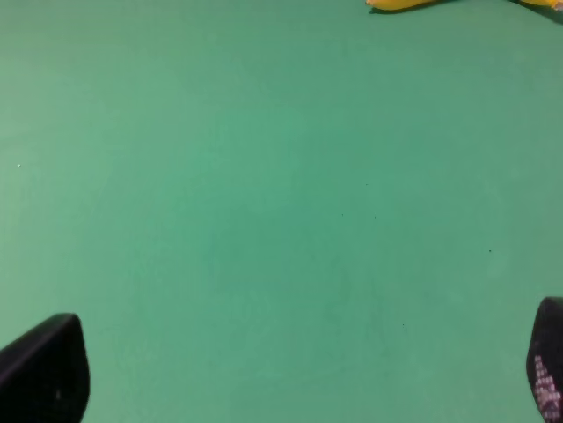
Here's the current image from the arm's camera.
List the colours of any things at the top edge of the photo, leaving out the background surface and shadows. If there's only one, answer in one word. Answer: Yellow
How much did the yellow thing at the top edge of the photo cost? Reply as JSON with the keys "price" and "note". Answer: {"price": null, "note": "The photo doesn't show what the yellow thing cost, so I can't tell."}
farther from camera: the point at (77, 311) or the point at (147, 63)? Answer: the point at (147, 63)
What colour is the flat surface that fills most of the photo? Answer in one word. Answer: Green
